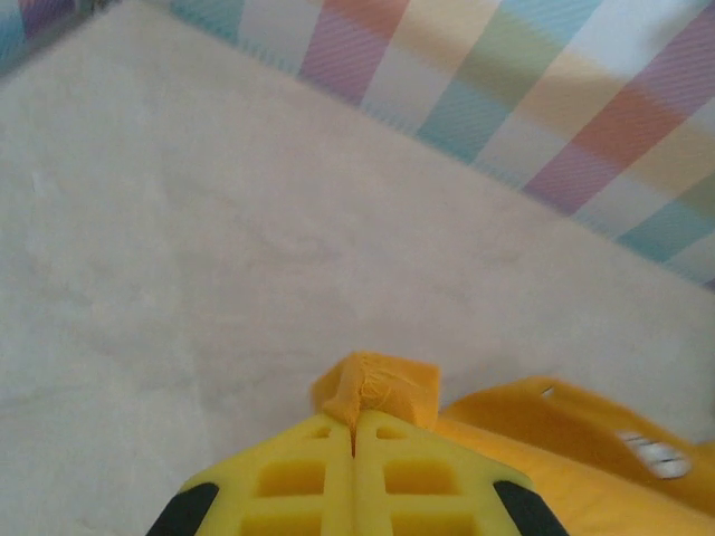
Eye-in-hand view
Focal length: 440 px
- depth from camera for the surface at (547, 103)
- 52.9 centimetres
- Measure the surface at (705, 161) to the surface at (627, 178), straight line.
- 8.4 centimetres
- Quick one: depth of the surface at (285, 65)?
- 56.3 centimetres
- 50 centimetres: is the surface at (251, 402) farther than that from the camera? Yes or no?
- no
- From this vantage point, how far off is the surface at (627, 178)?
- 58.0 centimetres
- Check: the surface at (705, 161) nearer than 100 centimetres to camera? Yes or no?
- yes
